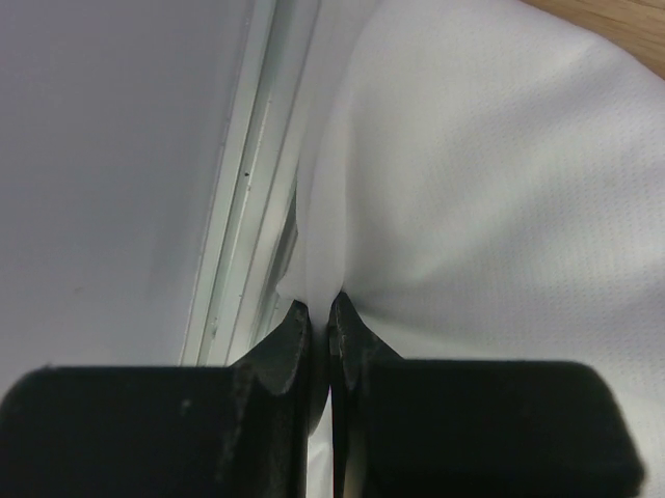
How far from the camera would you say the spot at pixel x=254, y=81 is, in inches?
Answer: The spot at pixel x=254, y=81 sits about 7.4 inches away.
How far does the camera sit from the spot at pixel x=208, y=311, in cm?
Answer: It's about 24.2 centimetres away.
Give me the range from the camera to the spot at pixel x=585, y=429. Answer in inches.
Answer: It's 1.2 inches away.
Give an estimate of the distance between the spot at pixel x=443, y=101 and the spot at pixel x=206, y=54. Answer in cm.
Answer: 10.5 centimetres
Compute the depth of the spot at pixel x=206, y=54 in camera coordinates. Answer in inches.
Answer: 7.0 inches from the camera.
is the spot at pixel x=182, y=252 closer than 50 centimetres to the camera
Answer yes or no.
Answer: Yes.
